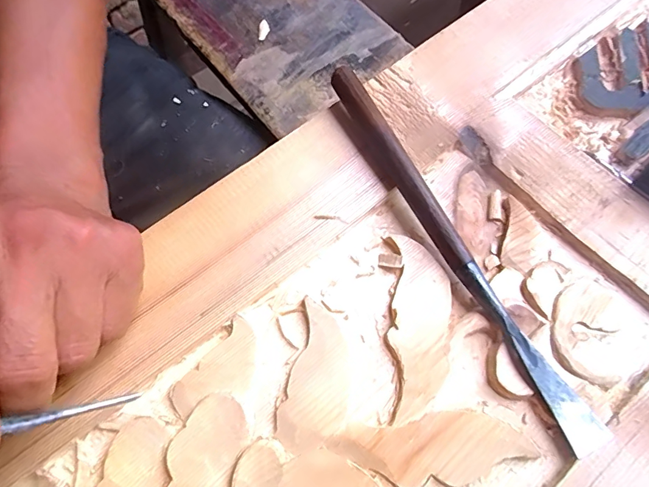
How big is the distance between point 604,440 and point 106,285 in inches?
9.81

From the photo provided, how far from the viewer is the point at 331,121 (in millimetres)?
303

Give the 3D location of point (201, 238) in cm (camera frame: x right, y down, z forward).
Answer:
(-7.4, -0.3, 26.8)

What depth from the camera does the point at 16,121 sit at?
251mm

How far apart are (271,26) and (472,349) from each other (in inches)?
12.84

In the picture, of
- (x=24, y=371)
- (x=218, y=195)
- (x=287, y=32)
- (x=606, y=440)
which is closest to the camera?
(x=24, y=371)

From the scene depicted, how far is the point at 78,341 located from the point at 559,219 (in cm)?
26.9

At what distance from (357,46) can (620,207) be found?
24.6 centimetres

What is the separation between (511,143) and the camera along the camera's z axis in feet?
0.963

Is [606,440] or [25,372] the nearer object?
[25,372]

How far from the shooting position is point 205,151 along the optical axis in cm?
35.4

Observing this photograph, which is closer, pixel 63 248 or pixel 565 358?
pixel 63 248

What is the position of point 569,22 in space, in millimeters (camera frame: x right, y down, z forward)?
(186, -168, 338)

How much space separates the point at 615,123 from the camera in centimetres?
30.6

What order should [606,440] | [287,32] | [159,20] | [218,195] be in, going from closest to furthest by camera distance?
[606,440]
[218,195]
[287,32]
[159,20]

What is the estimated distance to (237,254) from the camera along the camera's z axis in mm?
263

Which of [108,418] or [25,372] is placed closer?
[25,372]

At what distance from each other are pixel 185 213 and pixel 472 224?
0.179 metres

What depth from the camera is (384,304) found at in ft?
0.851

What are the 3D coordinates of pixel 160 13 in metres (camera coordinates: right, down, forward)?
(-0.186, -0.261, 0.506)

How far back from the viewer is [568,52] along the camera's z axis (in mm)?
328

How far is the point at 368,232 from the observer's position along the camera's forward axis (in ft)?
0.910
